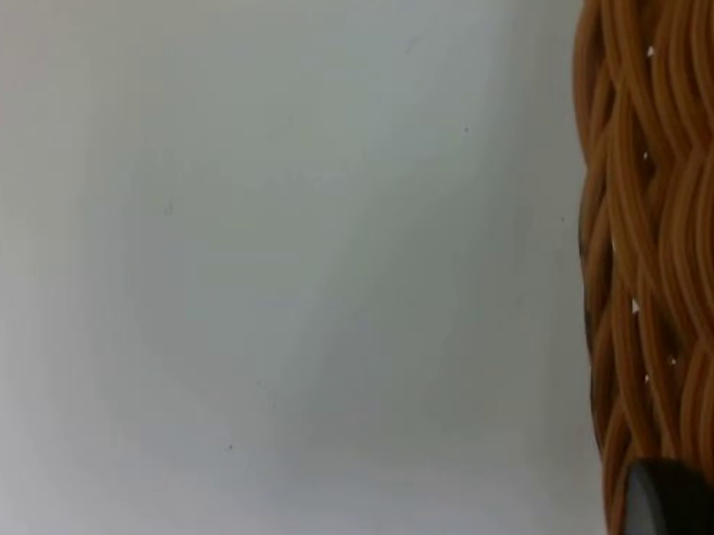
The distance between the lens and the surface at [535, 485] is 327 mm.
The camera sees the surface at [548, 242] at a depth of 340 mm.
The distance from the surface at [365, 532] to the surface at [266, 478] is 41 mm.
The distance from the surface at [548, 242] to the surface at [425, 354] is 70 mm.
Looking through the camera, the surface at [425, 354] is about 313 mm away.
